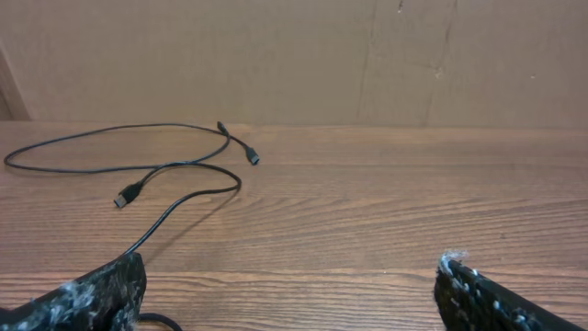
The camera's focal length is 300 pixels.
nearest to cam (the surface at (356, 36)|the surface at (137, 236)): surface at (137, 236)
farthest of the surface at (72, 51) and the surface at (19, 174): surface at (72, 51)
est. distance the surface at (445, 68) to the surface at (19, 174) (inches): 29.1
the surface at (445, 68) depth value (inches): 22.8
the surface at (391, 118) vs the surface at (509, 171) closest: surface at (509, 171)
